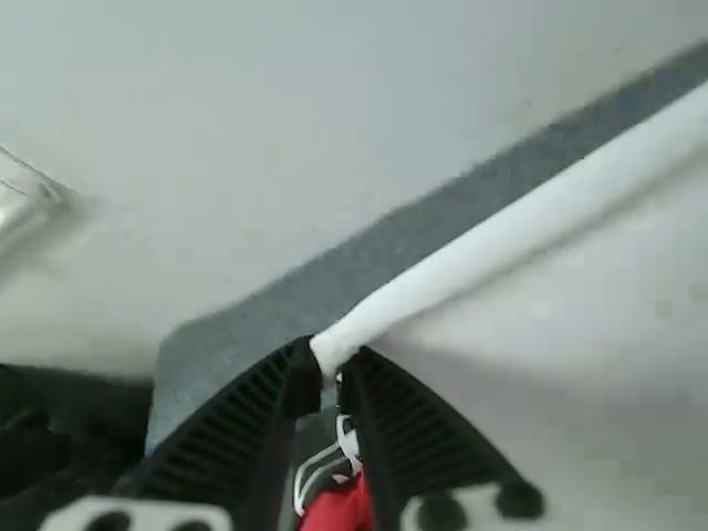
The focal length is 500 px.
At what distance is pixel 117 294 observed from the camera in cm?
61.3

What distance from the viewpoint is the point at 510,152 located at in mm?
539

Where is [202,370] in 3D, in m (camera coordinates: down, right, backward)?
(0.128, -0.184, -0.620)

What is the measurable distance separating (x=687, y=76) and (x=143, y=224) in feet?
1.850

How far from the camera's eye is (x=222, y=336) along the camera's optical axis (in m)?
0.636

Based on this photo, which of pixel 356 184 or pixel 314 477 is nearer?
pixel 314 477

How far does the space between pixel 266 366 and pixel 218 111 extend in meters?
0.405

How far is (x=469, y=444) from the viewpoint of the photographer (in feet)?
0.298

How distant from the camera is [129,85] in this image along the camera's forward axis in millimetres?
443

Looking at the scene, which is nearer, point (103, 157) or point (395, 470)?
point (395, 470)

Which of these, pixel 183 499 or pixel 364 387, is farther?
pixel 364 387

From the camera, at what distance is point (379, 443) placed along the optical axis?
9.4cm

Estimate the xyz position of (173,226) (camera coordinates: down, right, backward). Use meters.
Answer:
(-0.045, -0.198, -0.554)

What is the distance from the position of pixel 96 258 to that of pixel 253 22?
32.1cm

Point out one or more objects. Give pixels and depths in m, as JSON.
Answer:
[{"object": "red garment", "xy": [342, 509], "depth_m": 0.314}]

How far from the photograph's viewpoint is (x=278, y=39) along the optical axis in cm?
43.2

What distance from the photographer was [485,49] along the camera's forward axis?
1.513ft

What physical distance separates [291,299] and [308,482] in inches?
10.83
